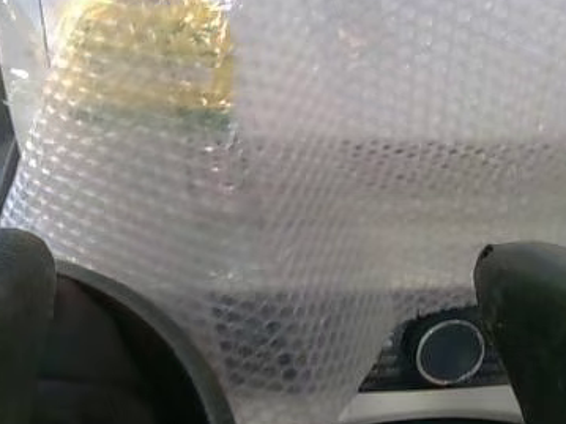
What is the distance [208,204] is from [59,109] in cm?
8.6

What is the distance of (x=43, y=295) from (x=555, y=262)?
7.1cm

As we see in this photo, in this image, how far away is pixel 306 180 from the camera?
0.332 meters

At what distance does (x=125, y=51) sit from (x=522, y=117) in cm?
19.7

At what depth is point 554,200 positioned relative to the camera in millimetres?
370

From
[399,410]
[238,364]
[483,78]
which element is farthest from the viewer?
[399,410]

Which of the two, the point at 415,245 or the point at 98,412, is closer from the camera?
the point at 98,412

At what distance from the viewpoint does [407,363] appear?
0.441 meters

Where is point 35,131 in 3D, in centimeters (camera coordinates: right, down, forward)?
(-12.2, -4.0, 30.1)

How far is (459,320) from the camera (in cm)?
43.2

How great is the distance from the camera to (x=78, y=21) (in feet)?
0.889

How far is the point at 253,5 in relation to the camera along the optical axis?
0.902ft

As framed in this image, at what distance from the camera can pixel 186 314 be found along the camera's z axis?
12.95 inches

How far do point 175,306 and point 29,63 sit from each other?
14.0 centimetres

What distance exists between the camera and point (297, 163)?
0.326 meters

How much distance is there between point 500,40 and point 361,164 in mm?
87

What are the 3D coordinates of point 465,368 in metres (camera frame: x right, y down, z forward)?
(0.125, 0.107, 0.457)

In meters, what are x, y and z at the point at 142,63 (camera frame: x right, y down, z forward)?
(-0.063, -0.066, 0.278)

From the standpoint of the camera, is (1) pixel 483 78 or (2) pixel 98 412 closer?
(2) pixel 98 412

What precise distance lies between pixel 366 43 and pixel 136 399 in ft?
0.615

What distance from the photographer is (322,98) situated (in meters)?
0.306

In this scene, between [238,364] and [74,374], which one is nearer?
[74,374]

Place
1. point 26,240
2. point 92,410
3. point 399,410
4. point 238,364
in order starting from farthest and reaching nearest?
point 399,410 > point 238,364 > point 92,410 > point 26,240
